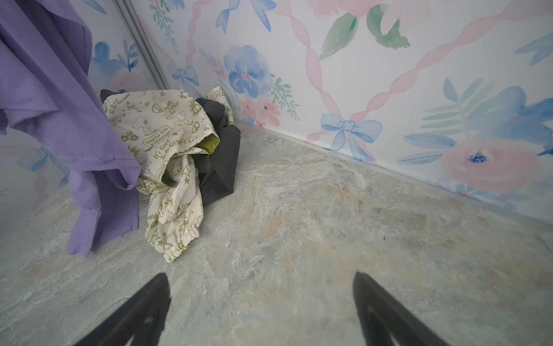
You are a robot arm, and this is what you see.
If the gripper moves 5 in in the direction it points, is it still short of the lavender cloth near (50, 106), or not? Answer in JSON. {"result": true}
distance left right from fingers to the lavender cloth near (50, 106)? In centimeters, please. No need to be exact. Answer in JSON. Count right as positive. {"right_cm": -28}
